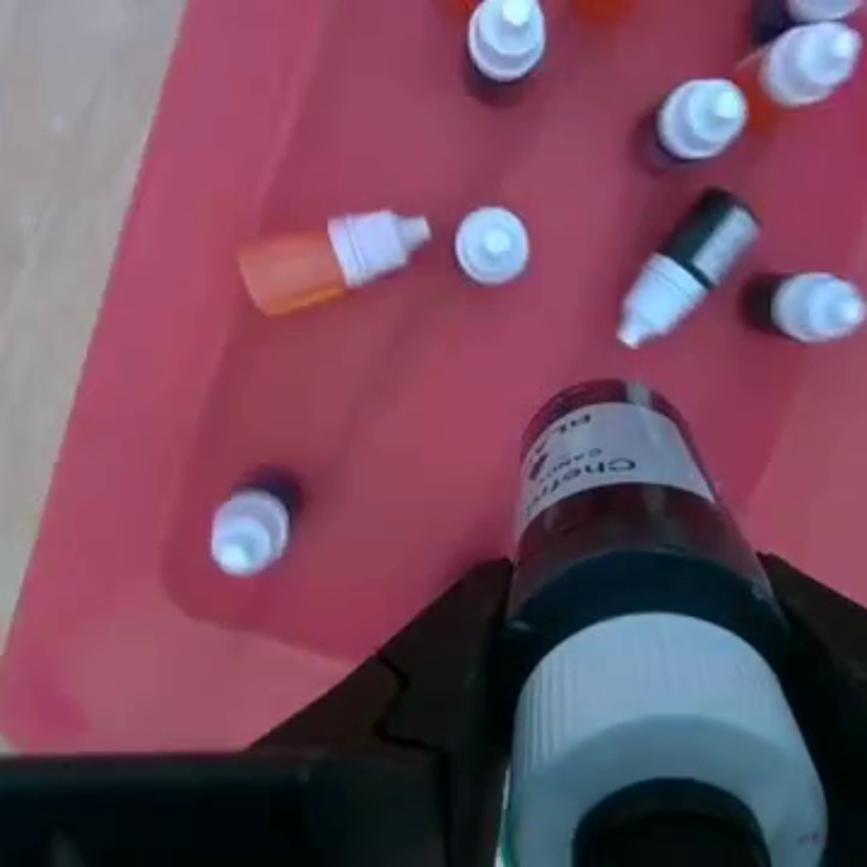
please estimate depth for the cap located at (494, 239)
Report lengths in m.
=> Depth: 0.208m.
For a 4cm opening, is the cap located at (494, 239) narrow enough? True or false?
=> True.
